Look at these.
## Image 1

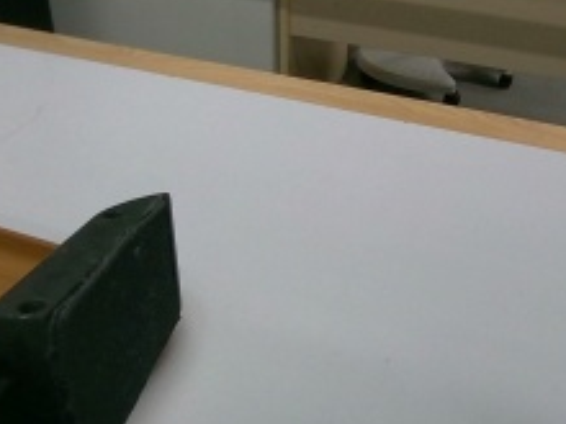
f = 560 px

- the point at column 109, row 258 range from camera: 80 mm.
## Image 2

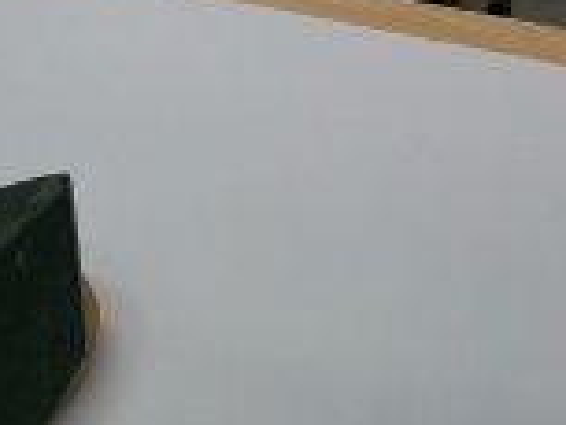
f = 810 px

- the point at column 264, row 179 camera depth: 300 mm.
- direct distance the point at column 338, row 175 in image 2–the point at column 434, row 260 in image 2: 57 mm.
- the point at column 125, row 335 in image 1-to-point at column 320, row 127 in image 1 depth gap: 314 mm.
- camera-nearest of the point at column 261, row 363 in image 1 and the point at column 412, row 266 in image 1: The point at column 261, row 363 in image 1.
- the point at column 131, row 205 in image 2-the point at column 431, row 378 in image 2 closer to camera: The point at column 431, row 378 in image 2.
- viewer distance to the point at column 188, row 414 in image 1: 205 mm.
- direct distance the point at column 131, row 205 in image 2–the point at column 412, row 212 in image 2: 99 mm.
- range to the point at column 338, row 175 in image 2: 302 mm.
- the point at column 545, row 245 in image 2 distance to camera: 272 mm.
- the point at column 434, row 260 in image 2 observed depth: 264 mm.
